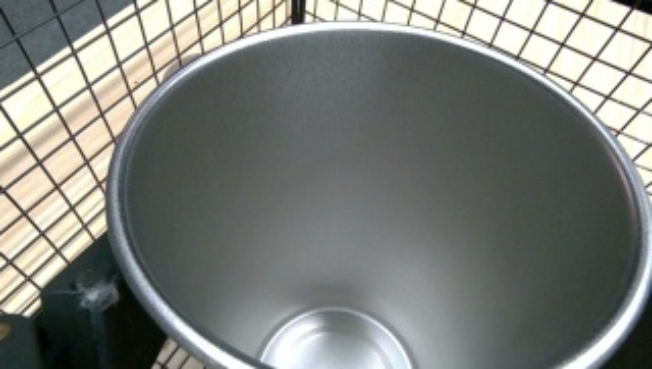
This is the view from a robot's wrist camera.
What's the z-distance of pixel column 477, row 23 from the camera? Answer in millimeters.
315 mm

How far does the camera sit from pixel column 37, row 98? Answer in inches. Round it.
9 in

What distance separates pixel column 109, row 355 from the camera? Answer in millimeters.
65 mm

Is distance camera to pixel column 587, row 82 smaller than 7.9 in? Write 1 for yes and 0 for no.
0

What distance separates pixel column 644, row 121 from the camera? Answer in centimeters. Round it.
27 cm

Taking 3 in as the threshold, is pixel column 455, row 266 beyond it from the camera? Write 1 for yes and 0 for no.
1

